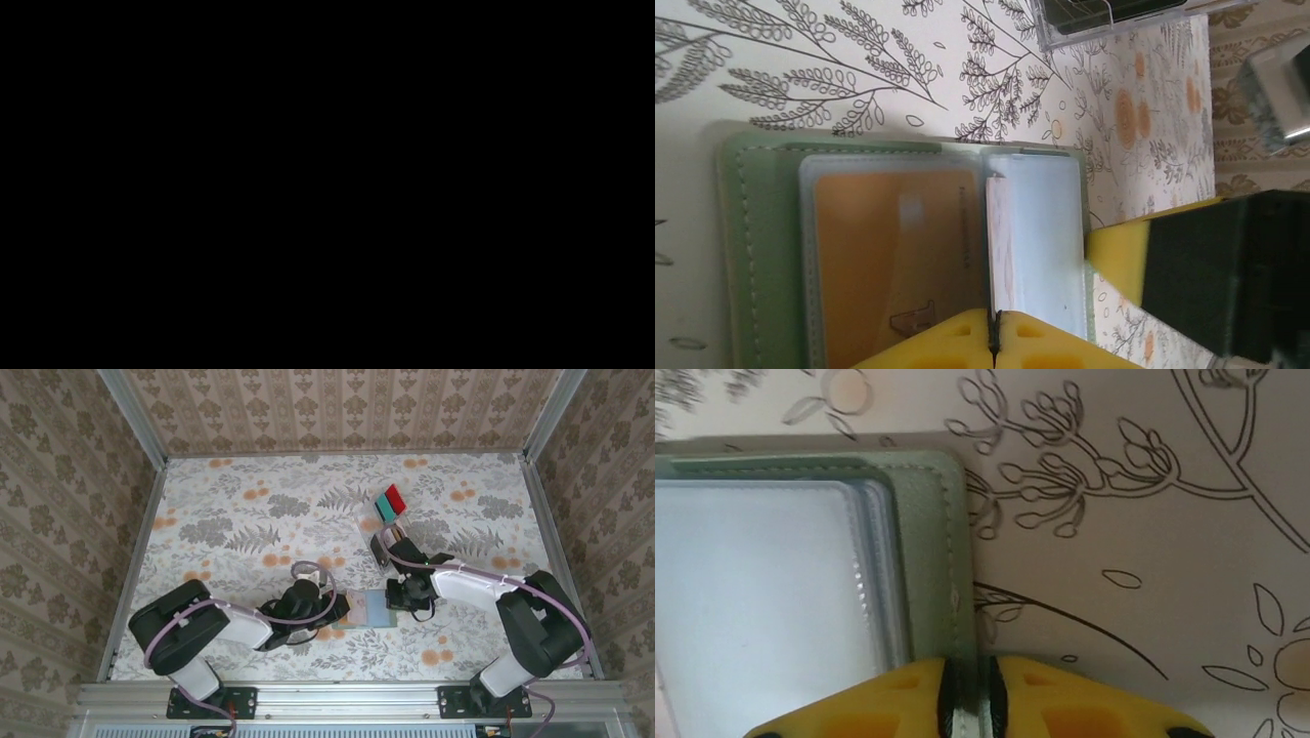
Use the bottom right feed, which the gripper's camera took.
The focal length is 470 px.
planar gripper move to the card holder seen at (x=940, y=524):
0.01 metres to the left, 0.03 metres up
